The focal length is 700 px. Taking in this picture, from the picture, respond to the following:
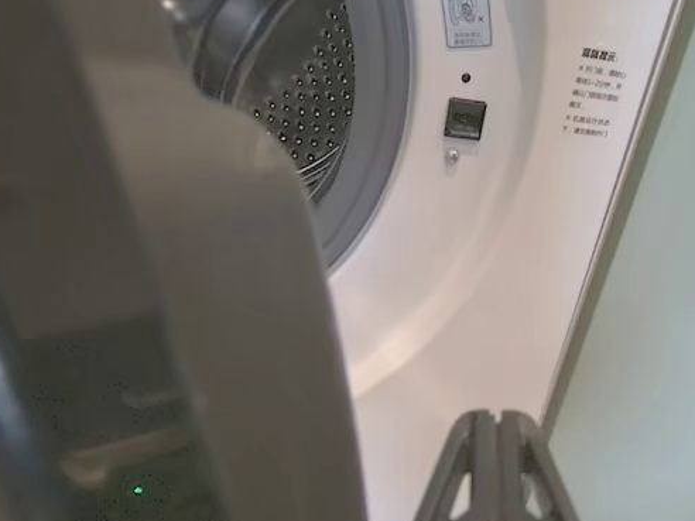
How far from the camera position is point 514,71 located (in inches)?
15.09

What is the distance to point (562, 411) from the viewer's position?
50.6 centimetres

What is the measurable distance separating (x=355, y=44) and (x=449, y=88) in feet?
0.180

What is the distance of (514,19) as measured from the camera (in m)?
0.368

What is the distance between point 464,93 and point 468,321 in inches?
5.79

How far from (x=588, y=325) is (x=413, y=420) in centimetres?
14.3

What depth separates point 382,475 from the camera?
52.3cm

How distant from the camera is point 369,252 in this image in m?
0.444

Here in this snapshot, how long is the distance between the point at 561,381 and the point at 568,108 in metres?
0.209

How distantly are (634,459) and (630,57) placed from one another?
344 millimetres

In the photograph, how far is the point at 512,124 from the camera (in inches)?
15.65

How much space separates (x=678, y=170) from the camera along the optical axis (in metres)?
0.405

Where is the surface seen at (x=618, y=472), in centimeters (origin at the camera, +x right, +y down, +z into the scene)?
(22.8, 18.1, 55.0)

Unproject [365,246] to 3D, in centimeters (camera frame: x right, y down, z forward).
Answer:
(1.2, -0.8, 44.2)

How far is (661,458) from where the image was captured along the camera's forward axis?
0.548m

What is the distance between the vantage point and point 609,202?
0.412 metres

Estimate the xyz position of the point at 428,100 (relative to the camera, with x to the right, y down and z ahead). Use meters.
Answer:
(0.046, -0.087, 0.394)
